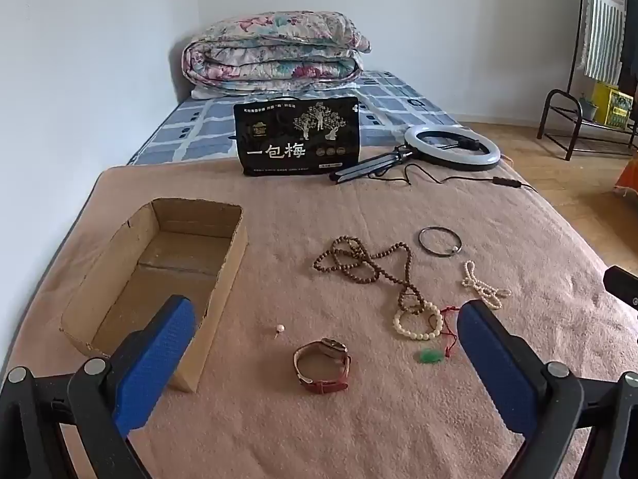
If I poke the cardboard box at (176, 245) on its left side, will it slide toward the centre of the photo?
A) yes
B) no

A

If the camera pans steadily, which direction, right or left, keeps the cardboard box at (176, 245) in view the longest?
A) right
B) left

B

